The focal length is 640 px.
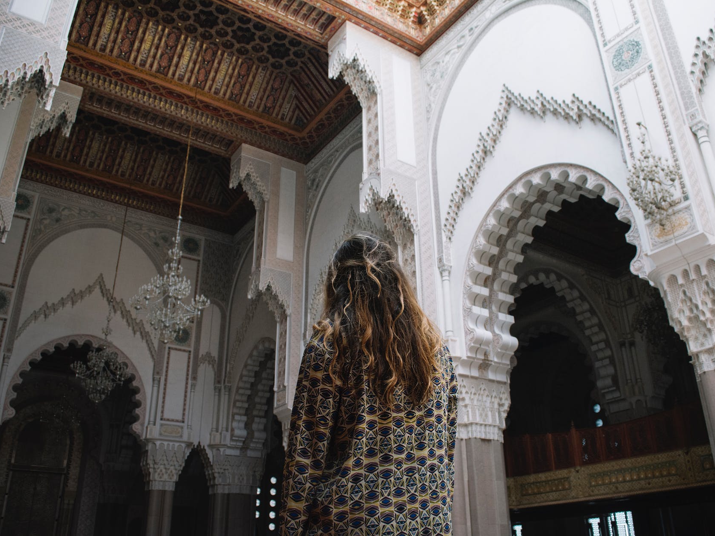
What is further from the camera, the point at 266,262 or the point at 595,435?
the point at 266,262

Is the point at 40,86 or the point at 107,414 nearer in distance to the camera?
the point at 40,86

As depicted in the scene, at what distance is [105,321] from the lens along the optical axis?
9912mm

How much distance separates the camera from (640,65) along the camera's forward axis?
4.80 m

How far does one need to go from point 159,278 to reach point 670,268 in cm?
525

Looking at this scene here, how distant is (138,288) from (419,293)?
5882mm

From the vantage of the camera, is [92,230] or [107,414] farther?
[107,414]

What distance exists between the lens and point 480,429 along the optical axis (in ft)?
19.5

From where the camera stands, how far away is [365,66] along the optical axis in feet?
22.8

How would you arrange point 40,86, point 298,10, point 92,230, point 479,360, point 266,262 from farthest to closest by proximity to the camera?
point 92,230, point 266,262, point 298,10, point 479,360, point 40,86

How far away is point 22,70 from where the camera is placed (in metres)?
4.87

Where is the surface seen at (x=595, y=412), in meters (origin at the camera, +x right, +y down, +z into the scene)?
(4.23, 2.57, 11.34)

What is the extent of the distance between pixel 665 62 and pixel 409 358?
4.28m

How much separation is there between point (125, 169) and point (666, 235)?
340 inches

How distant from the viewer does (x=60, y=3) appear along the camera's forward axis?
17.5 feet

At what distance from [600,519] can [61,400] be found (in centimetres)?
1001

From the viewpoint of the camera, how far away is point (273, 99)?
29.2 feet

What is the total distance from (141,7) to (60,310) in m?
4.52

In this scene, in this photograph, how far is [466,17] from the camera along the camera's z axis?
695cm

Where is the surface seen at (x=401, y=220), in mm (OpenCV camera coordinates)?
(447, -486, 6581)

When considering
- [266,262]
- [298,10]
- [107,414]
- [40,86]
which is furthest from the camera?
[107,414]

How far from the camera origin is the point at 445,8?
721cm

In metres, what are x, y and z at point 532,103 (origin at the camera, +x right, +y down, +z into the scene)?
(1.57, -1.48, 5.76)
